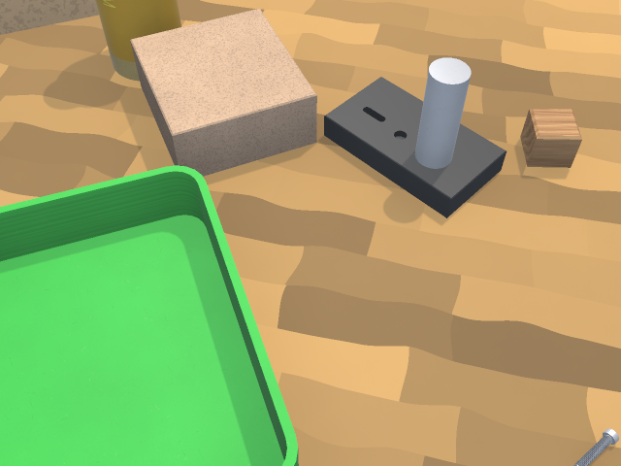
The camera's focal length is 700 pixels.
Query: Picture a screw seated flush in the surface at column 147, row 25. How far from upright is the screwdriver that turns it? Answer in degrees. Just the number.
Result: 90
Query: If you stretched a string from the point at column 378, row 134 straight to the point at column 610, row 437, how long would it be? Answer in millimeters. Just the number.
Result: 197
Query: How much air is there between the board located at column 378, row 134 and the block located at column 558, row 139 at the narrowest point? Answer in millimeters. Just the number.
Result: 15
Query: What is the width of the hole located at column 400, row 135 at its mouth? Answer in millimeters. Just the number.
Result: 7
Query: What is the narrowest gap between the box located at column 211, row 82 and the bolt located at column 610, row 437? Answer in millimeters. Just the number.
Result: 219
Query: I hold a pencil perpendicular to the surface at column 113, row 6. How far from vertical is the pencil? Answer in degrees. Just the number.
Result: 90
